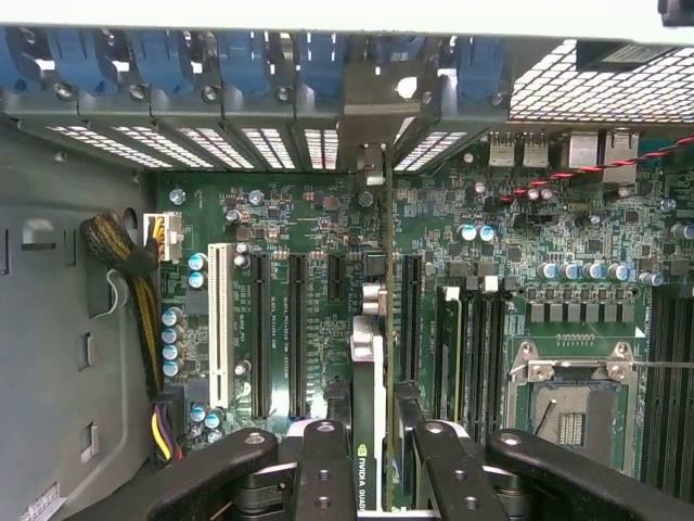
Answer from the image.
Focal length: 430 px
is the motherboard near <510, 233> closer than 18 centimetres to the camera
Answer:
no
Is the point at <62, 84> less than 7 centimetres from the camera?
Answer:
no
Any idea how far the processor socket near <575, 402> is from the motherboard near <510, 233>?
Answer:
Roughly 10.3 centimetres in a straight line.
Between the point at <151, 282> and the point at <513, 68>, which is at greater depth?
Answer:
Farther: the point at <151, 282>
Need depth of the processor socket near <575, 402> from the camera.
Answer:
24.1 centimetres from the camera.
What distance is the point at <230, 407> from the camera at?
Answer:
Roughly 23.4 centimetres.
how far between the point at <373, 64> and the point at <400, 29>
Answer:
Looks like 3.7 centimetres.
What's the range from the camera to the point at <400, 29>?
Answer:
The camera is 8.0 centimetres from the point at <400, 29>.
